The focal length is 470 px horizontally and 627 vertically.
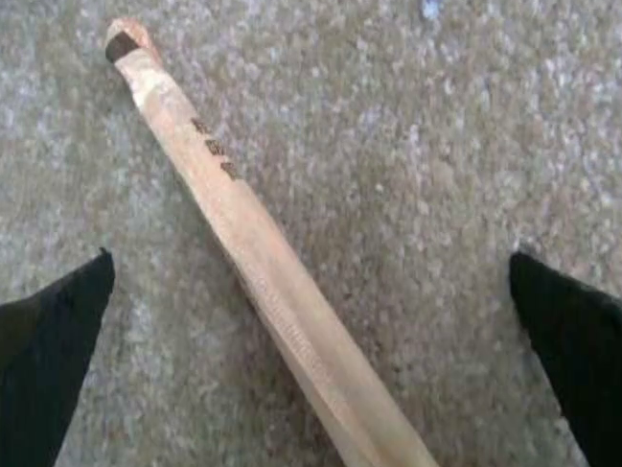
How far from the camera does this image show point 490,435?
0.361 ft

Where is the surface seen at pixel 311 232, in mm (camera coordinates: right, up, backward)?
(0, 0, -128)

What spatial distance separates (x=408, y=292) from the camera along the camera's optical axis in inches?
4.77

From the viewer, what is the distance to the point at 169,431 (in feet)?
0.39

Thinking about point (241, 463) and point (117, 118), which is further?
point (117, 118)

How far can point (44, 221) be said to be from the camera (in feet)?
0.45

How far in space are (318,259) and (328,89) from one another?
1.56 inches

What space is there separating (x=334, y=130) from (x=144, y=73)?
58 millimetres

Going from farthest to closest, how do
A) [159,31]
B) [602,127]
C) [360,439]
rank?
[159,31], [602,127], [360,439]

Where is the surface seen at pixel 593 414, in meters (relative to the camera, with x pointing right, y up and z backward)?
(0.055, -0.027, -0.093)

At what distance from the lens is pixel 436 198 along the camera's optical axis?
127 mm

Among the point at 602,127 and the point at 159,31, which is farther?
the point at 159,31

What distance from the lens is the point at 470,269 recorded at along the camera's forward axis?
121 millimetres

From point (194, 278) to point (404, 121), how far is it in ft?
0.22

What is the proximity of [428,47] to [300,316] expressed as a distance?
7.3 centimetres

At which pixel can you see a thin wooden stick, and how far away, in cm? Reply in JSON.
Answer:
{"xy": [286, 300], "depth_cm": 11.0}

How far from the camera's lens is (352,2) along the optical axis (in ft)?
0.48

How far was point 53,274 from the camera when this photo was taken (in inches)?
5.23
